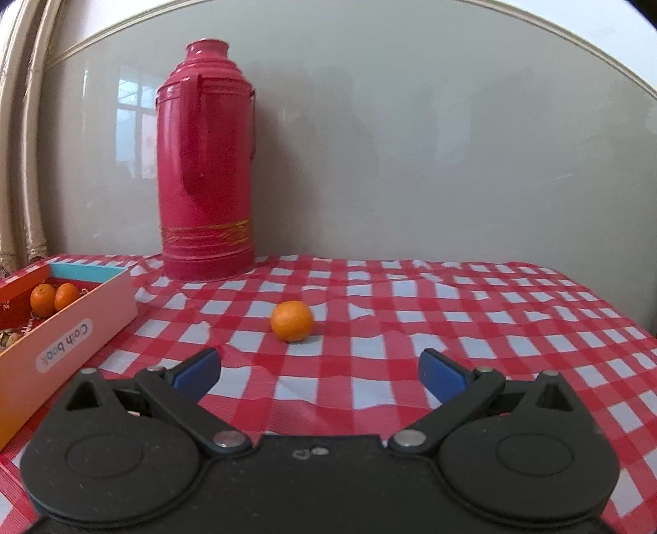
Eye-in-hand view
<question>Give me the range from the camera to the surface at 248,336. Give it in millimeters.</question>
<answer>about 283 mm</answer>
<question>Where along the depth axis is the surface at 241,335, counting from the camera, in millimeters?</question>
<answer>about 283 mm</answer>
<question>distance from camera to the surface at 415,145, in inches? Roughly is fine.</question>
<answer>about 18 in</answer>
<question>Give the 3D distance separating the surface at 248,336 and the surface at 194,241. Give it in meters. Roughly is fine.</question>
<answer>about 0.18 m</answer>
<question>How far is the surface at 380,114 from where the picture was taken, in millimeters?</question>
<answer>about 454 mm</answer>
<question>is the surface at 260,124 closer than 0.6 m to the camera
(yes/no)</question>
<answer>yes</answer>
